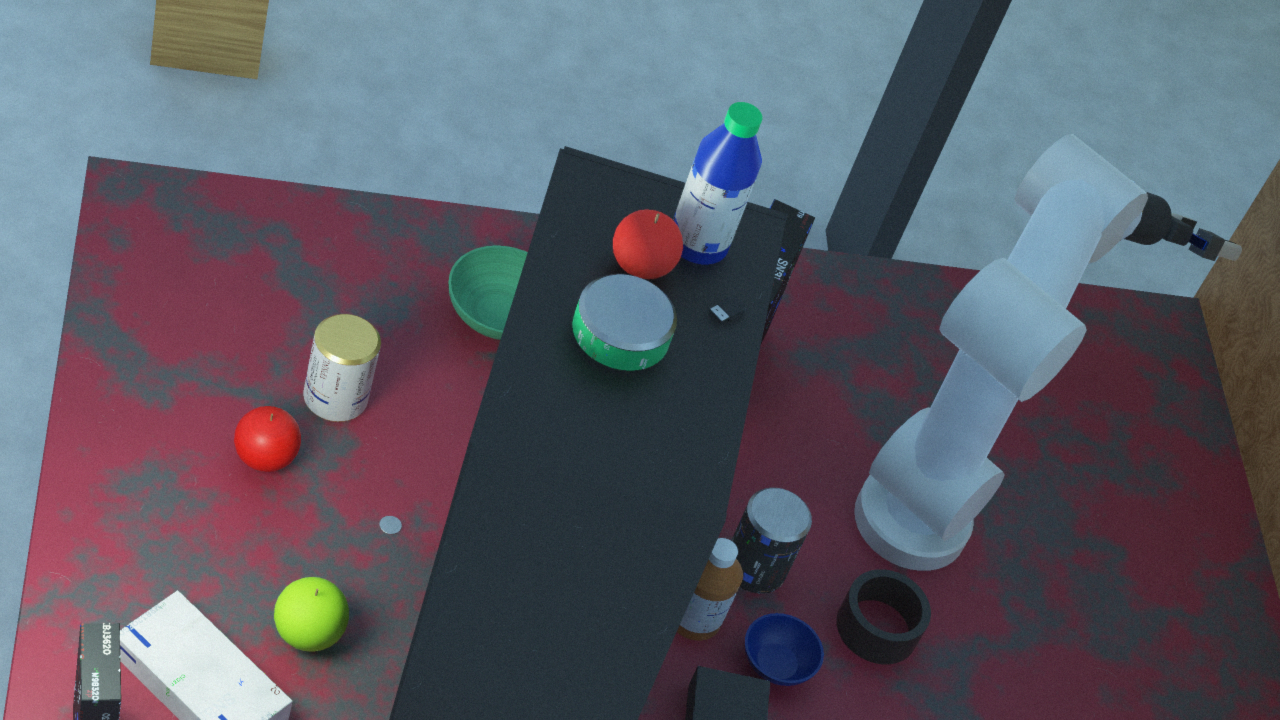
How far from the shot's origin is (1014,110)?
429.5 centimetres

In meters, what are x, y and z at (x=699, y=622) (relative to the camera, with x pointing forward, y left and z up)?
(2.513, -0.065, -0.287)

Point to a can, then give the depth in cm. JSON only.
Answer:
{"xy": [341, 367], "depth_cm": 254.1}

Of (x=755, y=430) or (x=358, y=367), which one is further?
(x=755, y=430)

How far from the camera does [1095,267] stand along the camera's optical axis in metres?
4.070

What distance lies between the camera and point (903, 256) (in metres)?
3.974

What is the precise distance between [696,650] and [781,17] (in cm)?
203.3

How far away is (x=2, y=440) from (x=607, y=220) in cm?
154.9

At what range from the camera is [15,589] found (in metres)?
3.148

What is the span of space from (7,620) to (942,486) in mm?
1324

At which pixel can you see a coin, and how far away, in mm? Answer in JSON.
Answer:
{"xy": [390, 525], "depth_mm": 2541}

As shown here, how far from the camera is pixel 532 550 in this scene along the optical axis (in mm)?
1937

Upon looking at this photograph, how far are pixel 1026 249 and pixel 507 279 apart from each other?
650 millimetres

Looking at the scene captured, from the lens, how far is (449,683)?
6.907 feet

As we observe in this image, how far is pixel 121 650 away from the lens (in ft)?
7.678

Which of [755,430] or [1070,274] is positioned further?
[755,430]

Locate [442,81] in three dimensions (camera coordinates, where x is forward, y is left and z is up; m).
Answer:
(3.987, 0.342, 0.483)

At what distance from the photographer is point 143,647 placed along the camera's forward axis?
233.0cm

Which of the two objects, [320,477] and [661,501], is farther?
[320,477]
